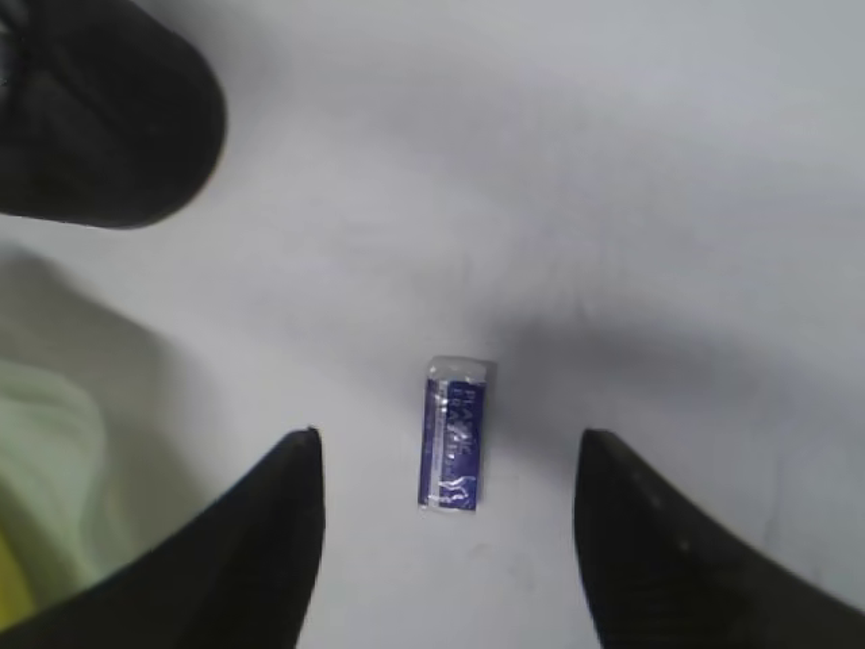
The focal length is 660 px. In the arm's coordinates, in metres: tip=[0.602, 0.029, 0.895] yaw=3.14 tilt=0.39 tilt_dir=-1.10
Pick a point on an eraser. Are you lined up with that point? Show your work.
Eraser: at (456, 434)
Spot straight below the gripper: (504, 390)
Gap right in the image ≈ -0.016 m
Gap up in the image ≈ -0.014 m
Image right, in the arm's axes = (cos(yaw), sin(yaw)) = (cos(3.14), sin(3.14)) = (-1.000, 0.002)
Image up, in the arm's axes = (-sin(yaw), cos(yaw)) = (-0.002, -1.000)
Move = gap right × image right + gap up × image up = -0.016 × (-1.000, 0.002) + (-0.014) × (-0.002, -1.000) = (0.016, 0.014) m
Target = tip + move = (0.602, 0.029) + (0.016, 0.014) = (0.618, 0.043) m
Length of the move = √(0.016² + 0.014²) = 0.021 m
Lined up (within 0.02 m)? 0.021 ≥ 0.02, so no
